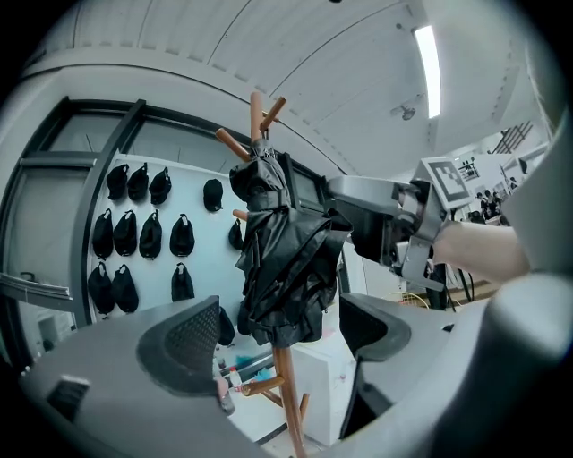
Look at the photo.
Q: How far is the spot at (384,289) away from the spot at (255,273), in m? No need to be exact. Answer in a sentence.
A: A straight line from the spot at (384,289) to the spot at (255,273) would be 2.2 meters long.
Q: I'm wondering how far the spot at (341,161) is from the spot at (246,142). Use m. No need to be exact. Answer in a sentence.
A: The distance from the spot at (246,142) to the spot at (341,161) is 1.7 meters.
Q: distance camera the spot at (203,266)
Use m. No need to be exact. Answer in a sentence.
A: As far as I can tell, the spot at (203,266) is 0.8 meters from the camera.
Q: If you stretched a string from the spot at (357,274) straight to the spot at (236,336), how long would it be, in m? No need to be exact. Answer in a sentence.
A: Between the spot at (357,274) and the spot at (236,336), the distance is 1.8 meters.
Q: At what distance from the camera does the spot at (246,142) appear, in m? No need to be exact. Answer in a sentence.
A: The depth at the spot at (246,142) is 1.3 meters.
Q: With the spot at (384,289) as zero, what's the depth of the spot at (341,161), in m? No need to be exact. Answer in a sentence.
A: Along the optical axis, the spot at (341,161) is offset behind the spot at (384,289) by 0.6 meters.
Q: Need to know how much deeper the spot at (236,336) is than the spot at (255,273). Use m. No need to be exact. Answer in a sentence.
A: With the spot at (255,273) set to zero depth, the spot at (236,336) sits at 0.7 meters.
